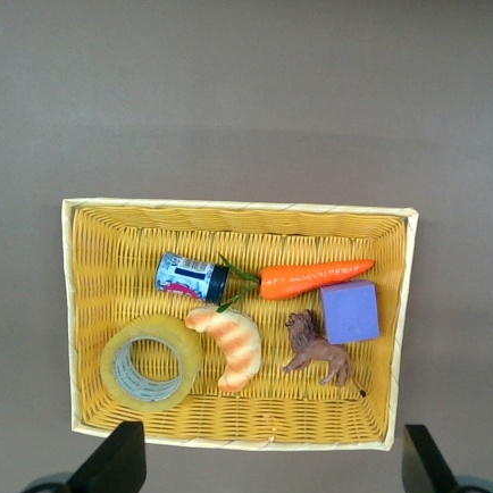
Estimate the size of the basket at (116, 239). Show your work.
Actual size ≈ 37.5 cm
Edge pixels: (68, 320), (402, 330)
Apparent size = √((402 − 68)² + (330 − 320)²) = 334 px
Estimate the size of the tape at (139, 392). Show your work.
Actual size ≈ 12.0 cm
Edge pixels: (131, 408), (169, 316)
Apparent size = √((169 − 131)² + (408 − 316)²) = 100 px
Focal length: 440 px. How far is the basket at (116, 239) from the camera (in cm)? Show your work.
Depth = focal length × actual size / apparent size = 440 × 37.5 / 334 = 49.4 cm
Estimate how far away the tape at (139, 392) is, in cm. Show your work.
Depth = focal length × actual size / apparent size = 440 × 12.0 / 100 = 52.8 cm
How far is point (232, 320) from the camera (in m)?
0.534
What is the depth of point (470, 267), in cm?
55.6
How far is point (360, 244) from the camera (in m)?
0.549
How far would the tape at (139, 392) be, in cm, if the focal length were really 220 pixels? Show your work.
Depth = focal length × actual size / apparent size = 220 × 12.0 / 100 = 26.4 cm
